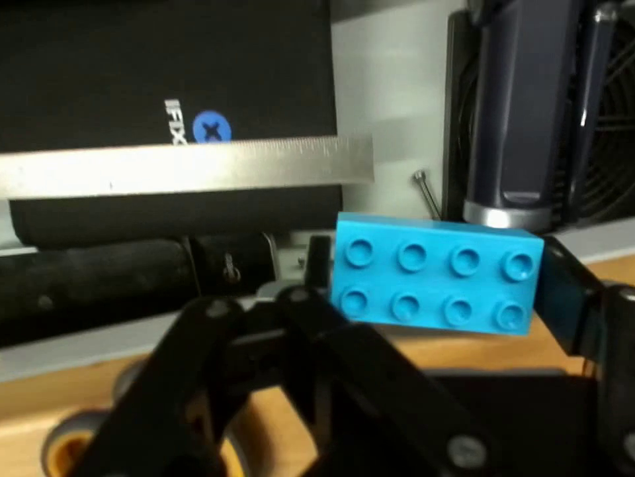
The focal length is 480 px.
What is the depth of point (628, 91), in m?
0.30
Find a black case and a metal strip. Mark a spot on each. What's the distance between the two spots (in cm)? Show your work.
Black case: pixel (74, 67), depth: about 25.7 cm
Metal strip: pixel (303, 161), depth: about 27.0 cm
Offset across the image: about 13.0 cm
Depth offset = 27.0 - 25.7 = 1.3 cm
Total distance = sqrt(offset across the image^2 + depth offset^2) = sqrt(13.0^2 + 1.3^2) = 13.1 cm
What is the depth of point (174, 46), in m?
0.25
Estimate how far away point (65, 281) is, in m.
0.30
